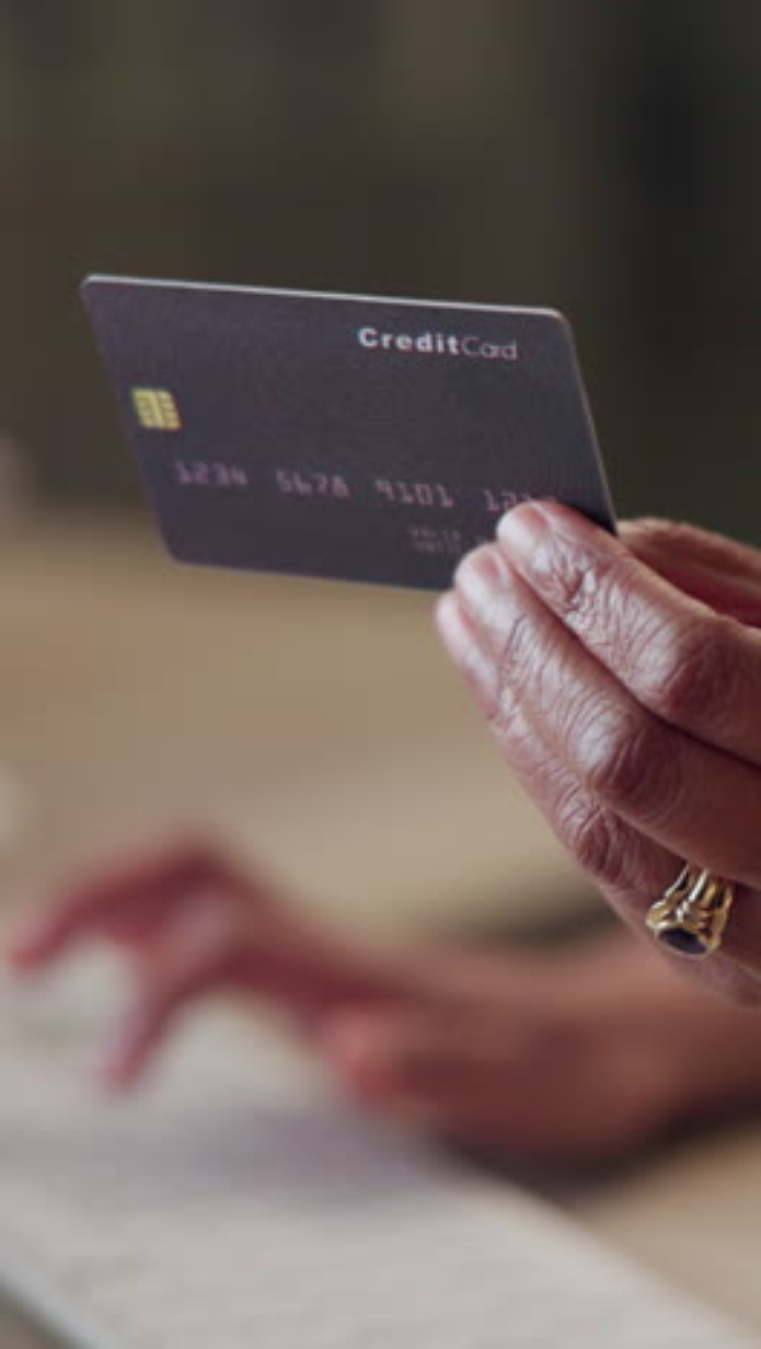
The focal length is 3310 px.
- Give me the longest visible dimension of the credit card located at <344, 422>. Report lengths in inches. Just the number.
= 3.4
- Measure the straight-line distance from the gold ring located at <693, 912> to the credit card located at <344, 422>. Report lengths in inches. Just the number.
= 4.2
